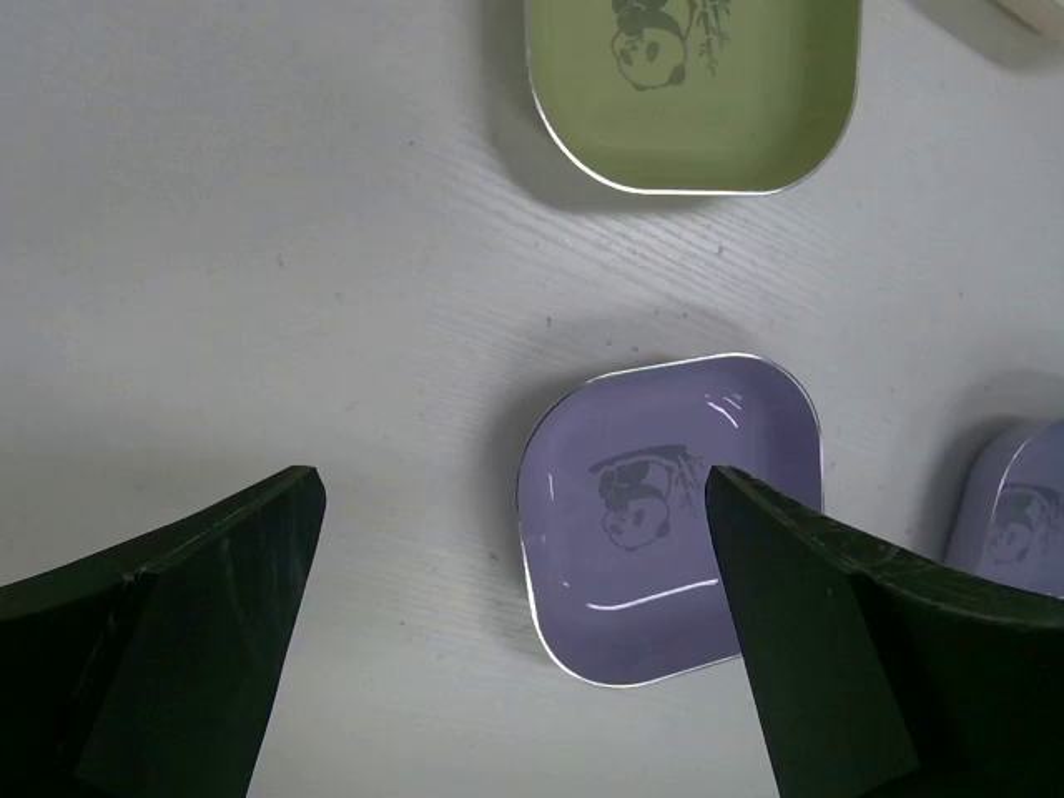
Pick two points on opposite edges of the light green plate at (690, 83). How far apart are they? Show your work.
Actual size ≈ 13.8 cm
Edge pixels: (534, 98), (855, 98)
Size in the image = 855 - 534 = 321 px
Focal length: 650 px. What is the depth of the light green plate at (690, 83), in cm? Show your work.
Depth = focal length · actual size / size in the image = 650 · 13.8 / 321 = 27.9 cm
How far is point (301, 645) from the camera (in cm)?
28.1
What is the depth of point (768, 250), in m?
0.306
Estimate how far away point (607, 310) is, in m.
0.290
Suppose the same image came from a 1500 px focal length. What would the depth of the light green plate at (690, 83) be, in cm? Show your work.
Depth = focal length · actual size / size in the image = 1500 · 13.8 / 321 = 64.5 cm
